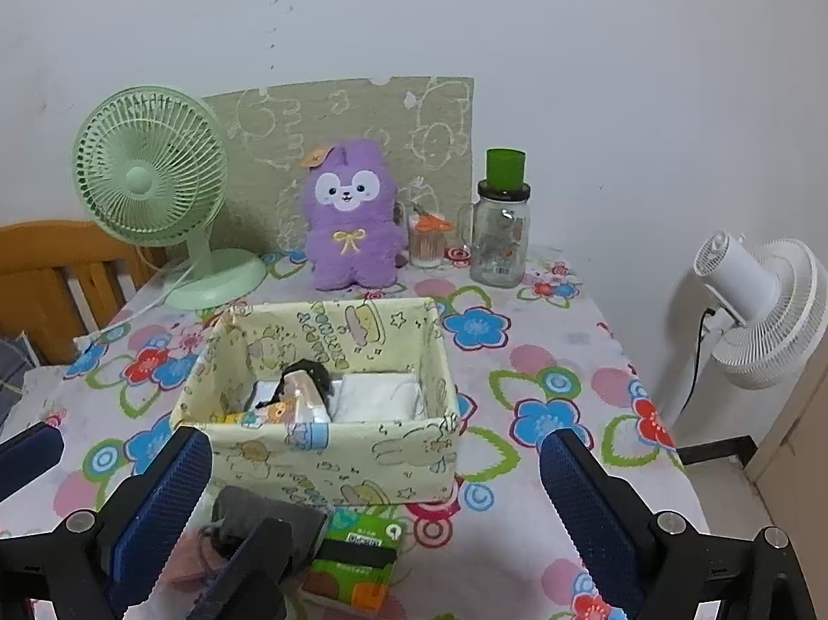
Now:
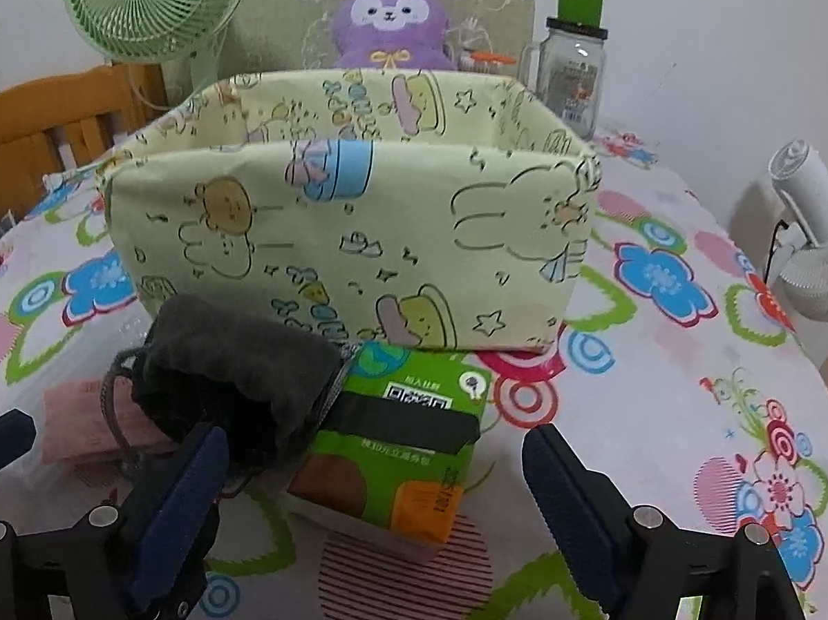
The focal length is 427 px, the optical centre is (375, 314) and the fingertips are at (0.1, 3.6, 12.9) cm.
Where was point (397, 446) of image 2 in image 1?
[353, 566]
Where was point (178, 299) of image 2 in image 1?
[231, 489]
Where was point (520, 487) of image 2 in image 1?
[426, 581]
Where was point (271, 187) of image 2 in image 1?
[277, 445]
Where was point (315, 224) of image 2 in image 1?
[303, 458]
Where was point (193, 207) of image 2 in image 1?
[234, 449]
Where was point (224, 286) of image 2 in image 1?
[255, 481]
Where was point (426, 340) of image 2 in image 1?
[372, 501]
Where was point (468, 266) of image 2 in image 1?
[387, 472]
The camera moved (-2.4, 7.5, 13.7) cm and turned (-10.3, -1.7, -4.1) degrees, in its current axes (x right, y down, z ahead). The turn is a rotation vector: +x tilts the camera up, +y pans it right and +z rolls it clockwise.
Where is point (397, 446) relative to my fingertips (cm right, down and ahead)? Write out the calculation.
Match in image 1: (353, 566)
Lens distortion: too large to triangulate
Estimated depth ≈ 13.3 cm
Right of the camera ≈ 0.7 cm
Down from the camera ≈ 4.3 cm
Offset = (right, down, depth) - fingertips = (0.7, 4.3, 13.3) - (0.1, 3.6, 12.9) = (0.6, 0.7, 0.4) cm
Between the fingers? yes
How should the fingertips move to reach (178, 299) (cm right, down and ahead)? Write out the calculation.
Match in image 1: (231, 489)
Lens distortion: too large to triangulate
Estimated depth ≈ 16.5 cm
Right of the camera ≈ -8.2 cm
Down from the camera ≈ -0.6 cm
Offset = (right, down, depth) - fingertips = (-8.2, -0.6, 16.5) - (0.1, 3.6, 12.9) = (-8.3, -4.2, 3.6) cm
Between the fingers? no
